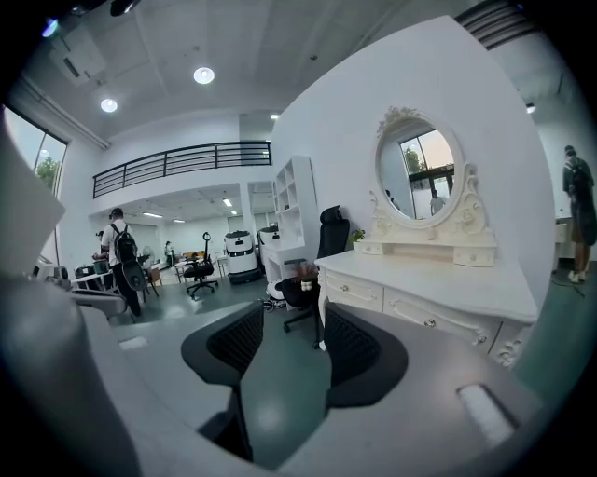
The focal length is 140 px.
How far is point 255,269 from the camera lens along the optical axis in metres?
2.773

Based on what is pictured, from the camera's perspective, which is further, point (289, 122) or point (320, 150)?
point (289, 122)

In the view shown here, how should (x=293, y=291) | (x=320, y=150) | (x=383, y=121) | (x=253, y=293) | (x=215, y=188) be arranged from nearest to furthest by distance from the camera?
(x=383, y=121), (x=293, y=291), (x=320, y=150), (x=253, y=293), (x=215, y=188)

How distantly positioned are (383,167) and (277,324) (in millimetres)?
1662

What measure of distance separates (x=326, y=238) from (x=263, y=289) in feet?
4.784

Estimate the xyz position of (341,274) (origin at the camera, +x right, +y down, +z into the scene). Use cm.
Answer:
(21.3, 18.7, 65.6)

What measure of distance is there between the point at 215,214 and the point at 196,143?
222.8 centimetres

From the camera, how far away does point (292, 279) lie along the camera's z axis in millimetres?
1412

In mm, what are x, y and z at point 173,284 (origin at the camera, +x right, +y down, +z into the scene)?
(-3171, 1237, 2789)

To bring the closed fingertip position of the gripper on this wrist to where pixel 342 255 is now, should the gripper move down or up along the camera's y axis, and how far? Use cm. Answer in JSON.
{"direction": "down", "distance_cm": 8.2}

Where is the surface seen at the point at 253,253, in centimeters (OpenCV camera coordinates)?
(-93.0, 37.2, 284.7)

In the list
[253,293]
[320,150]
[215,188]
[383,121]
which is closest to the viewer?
[383,121]

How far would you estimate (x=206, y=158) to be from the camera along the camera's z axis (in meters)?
3.125

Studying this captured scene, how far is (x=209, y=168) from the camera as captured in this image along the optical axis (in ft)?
10.270

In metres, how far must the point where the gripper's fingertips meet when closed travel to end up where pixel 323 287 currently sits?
0.841

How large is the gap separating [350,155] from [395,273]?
1.031 meters

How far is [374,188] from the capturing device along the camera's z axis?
0.827 m

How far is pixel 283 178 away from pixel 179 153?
3.349 meters

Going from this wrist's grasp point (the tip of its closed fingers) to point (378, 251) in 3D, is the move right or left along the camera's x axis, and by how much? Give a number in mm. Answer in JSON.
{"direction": "right", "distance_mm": 483}

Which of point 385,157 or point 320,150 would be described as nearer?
point 385,157

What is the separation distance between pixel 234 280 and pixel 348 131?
9.574 feet

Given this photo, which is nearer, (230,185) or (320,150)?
(320,150)

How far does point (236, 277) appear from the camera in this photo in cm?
258.3

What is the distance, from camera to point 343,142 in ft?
3.653

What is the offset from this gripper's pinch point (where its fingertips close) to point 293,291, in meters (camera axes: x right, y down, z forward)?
(-0.033, 0.426, 1.071)

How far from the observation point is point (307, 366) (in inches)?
31.39

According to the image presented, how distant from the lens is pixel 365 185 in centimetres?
100.7
